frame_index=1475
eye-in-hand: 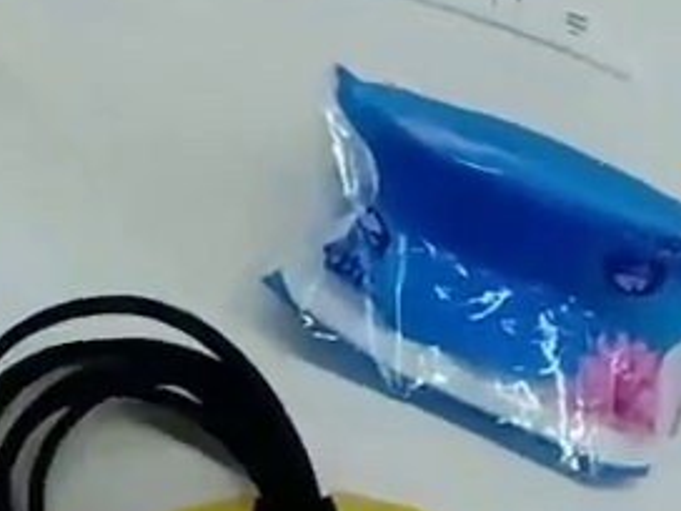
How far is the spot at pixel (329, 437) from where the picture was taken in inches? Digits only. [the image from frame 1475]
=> 5.4
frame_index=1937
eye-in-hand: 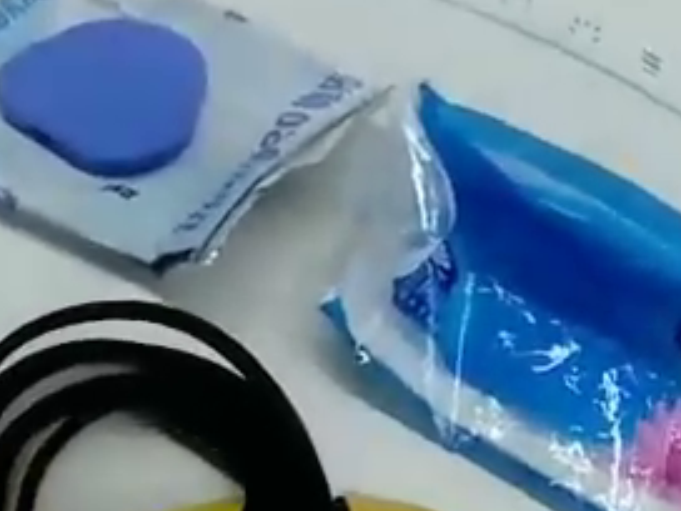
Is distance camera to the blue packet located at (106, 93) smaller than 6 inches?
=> no
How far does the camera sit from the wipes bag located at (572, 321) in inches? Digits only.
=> 5.6
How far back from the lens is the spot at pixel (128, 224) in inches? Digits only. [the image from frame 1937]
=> 6.1
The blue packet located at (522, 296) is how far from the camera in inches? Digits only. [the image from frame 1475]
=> 6.1
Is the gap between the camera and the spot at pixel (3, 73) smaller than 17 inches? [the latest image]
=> yes
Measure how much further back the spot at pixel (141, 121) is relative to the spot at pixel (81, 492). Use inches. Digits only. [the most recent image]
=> 2.3
